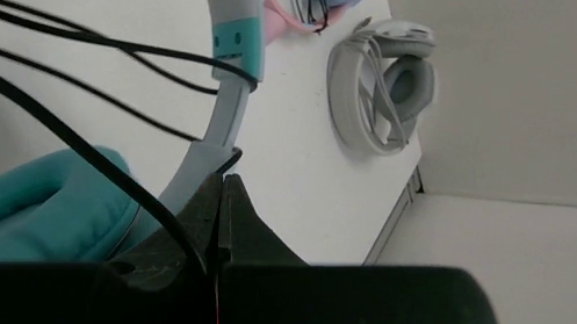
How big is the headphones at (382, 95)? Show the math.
True size ≈ 19.2 cm
Opposite edges: (382, 21), (382, 155)
Size in pixels = 155 − 21 = 134 px
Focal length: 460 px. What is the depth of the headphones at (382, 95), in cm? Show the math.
Distance = focal length × true size ÷ size in pixels = 460 × 19.2 ÷ 134 = 65.9 cm
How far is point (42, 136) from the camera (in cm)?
33.5
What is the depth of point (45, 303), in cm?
3.2
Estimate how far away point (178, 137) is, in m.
0.432
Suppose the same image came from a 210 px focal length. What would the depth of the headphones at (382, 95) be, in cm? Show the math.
Distance = focal length × true size ÷ size in pixels = 210 × 19.2 ÷ 134 = 30.1 cm
